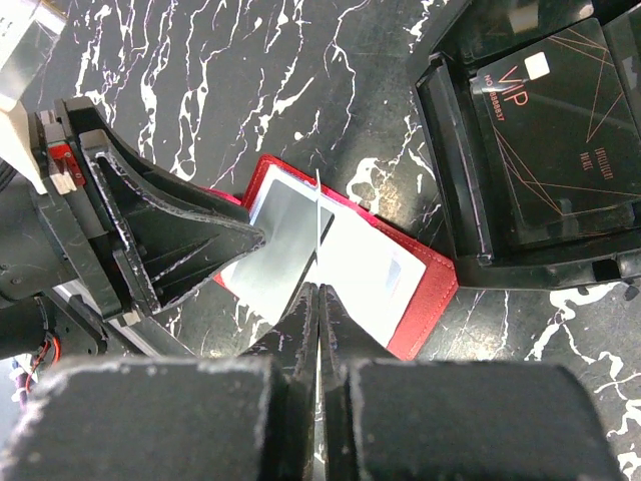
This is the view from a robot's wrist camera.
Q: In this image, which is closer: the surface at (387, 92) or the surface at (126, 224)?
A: surface at (126, 224)
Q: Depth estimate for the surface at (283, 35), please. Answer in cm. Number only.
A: 27.0
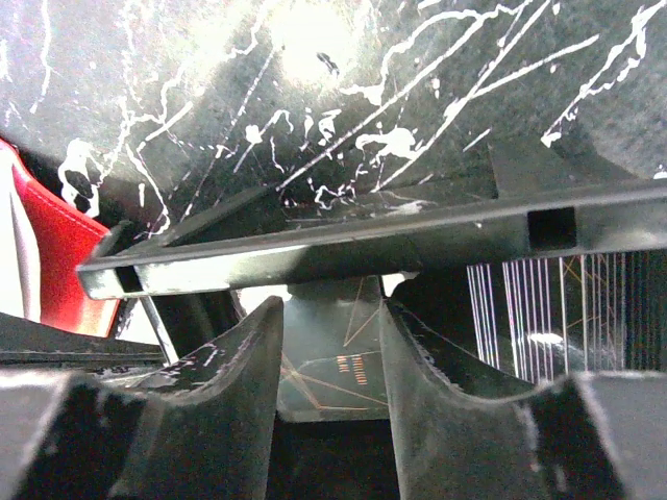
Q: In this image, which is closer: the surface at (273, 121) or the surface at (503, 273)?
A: surface at (503, 273)
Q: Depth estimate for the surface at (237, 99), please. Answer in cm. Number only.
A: 15.3
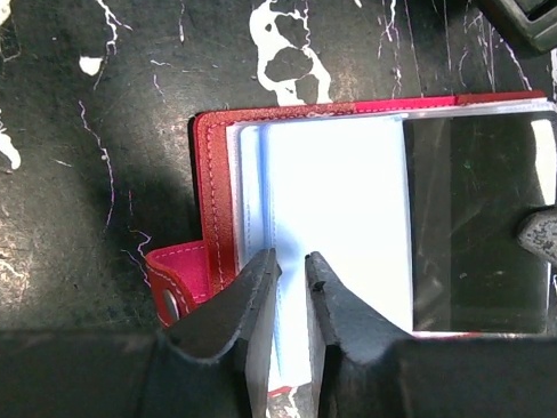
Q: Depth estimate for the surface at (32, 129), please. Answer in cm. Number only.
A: 12.7
